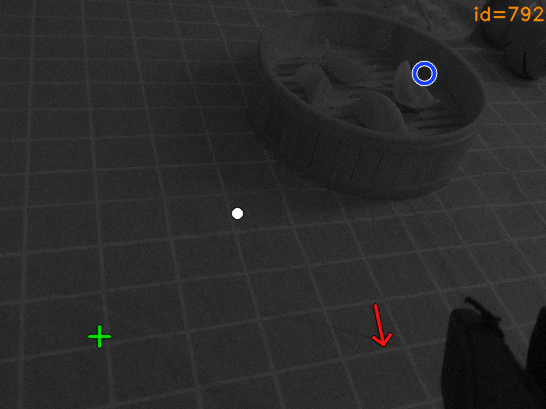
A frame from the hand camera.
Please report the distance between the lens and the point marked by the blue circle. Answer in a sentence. It's about 576 millimeters away.
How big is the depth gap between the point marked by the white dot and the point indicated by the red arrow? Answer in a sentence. My estimate is 63 millimeters.
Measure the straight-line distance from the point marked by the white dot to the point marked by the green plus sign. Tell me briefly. Roughly 145 millimeters in a straight line.
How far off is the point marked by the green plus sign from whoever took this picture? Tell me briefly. About 343 millimeters.
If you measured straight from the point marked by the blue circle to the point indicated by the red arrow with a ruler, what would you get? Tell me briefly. Somewhere around 325 millimeters.
